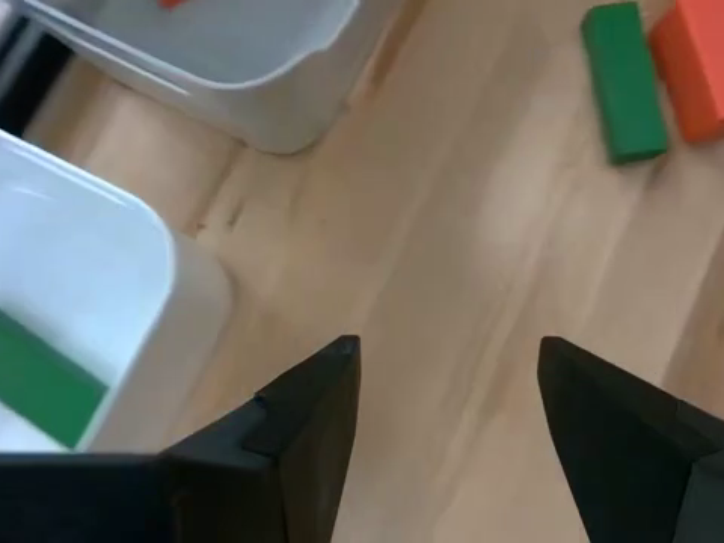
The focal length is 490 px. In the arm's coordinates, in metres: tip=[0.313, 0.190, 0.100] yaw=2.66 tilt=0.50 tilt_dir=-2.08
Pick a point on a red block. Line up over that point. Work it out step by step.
Red block: pixel (706, 47)
Going straight down, the gripper lands at: (434, 355)
Error right in the picture ≈ 0.119 m
Error up in the picture ≈ 0.132 m
Picture right, in the arm's axes = (cos(yaw), sin(yaw)) = (cos(2.66), sin(2.66)) = (-0.886, 0.463)
Picture up, in the arm's axes = (-sin(yaw), cos(yaw)) = (-0.463, -0.886)
Move = error right × picture right + error up × picture up = 0.119 × (-0.886, 0.463) + 0.132 × (-0.463, -0.886) = (-0.167, -0.062) m
Target = tip + move = (0.313, 0.190) + (-0.167, -0.062) = (0.146, 0.128) m
Distance to move = √((-0.167)² + (-0.062)²) = 0.178 m
Already lined up (within 0.02 m)? 0.178 ≥ 0.02, so no
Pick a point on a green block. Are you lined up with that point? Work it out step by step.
Green block: pixel (619, 55)
Going straight down, the gripper lands at: (434, 355)
Error right in the picture ≈ 0.087 m
Error up in the picture ≈ 0.138 m
Picture right, in the arm's axes = (cos(yaw), sin(yaw)) = (cos(2.66), sin(2.66)) = (-0.886, 0.463)
Picture up, in the arm's axes = (-sin(yaw), cos(yaw)) = (-0.463, -0.886)
Move = error right × picture right + error up × picture up = 0.087 × (-0.886, 0.463) + 0.138 × (-0.463, -0.886) = (-0.141, -0.082) m
Target = tip + move = (0.313, 0.190) + (-0.141, -0.082) = (0.172, 0.108) m
Distance to move = √((-0.141)² + (-0.082)²) = 0.163 m
Lined up (within 0.02 m)? 0.163 ≥ 0.02, so no
